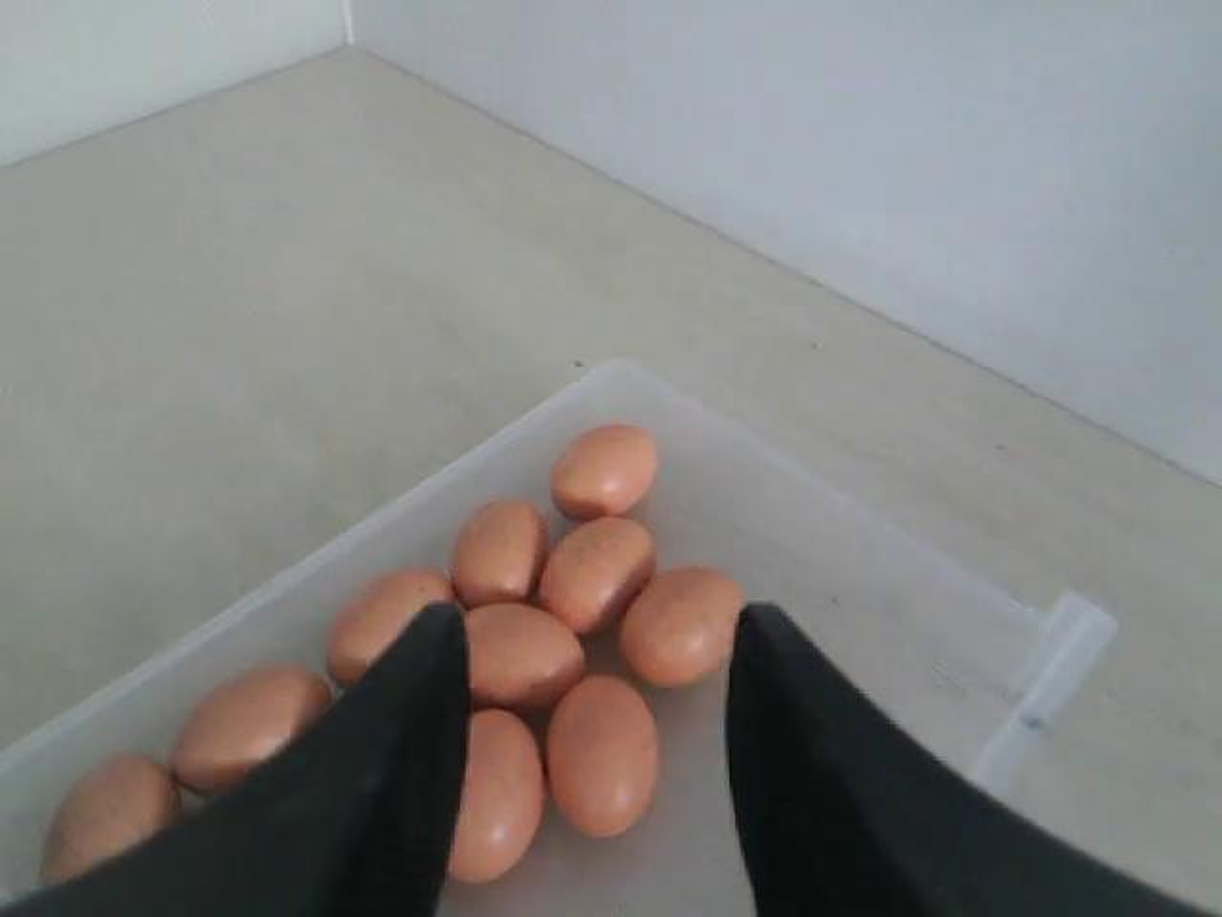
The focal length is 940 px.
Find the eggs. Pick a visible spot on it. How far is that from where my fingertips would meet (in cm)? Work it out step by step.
Where the fingertips would meet: pixel (603, 669), depth ~ 12.0 cm
Eggs: pixel (596, 566), depth ~ 39.3 cm
Forward = object depth - fingertip depth = 39.3 - 12.0 = 27.3 cm
Right of the fingertips ~ -0.4 cm
Down from the fingertips ~ 3.0 cm
Straight-line distance = sqrt(forward**2 + right**2 + down**2) = sqrt(27.3**2 + (-0.4)**2 + 3.0**2) = 27.5 cm
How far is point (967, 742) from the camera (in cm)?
39.2
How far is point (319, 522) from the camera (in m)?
0.471
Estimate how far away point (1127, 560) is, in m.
0.461
